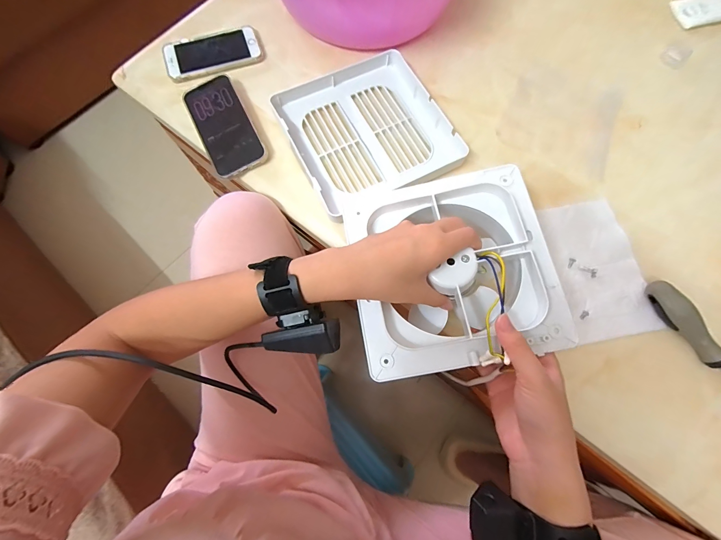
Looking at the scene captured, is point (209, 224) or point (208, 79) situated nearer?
point (209, 224)

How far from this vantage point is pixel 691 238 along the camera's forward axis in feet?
1.387

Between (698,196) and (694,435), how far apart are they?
1.011 ft

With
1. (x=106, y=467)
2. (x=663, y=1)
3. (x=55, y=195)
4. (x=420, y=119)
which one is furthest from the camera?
(x=55, y=195)

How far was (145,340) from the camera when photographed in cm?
26.7

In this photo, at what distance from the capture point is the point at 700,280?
0.403 meters

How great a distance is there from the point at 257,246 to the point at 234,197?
0.066m

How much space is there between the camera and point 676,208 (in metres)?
0.433

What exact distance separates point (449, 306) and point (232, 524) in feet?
0.912

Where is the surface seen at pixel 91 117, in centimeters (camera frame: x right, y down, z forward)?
(-83.3, -47.3, 99.4)

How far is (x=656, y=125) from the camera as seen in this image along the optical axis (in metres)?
0.461

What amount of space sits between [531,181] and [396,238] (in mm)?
268

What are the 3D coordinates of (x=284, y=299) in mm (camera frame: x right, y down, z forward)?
(-63, 24, 268)

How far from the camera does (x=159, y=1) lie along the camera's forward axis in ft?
3.197

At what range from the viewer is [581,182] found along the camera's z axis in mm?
436

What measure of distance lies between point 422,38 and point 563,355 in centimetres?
50.0

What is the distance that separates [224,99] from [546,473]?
1.796 ft

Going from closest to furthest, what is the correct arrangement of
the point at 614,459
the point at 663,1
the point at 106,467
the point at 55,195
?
the point at 106,467 → the point at 614,459 → the point at 663,1 → the point at 55,195

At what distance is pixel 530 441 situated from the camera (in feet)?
0.846

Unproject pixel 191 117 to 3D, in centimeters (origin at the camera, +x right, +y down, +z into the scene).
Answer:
(-23.5, -21.3, 44.8)

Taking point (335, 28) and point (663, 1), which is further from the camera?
point (663, 1)

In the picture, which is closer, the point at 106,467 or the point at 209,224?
the point at 106,467

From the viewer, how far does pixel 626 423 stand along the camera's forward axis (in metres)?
0.355
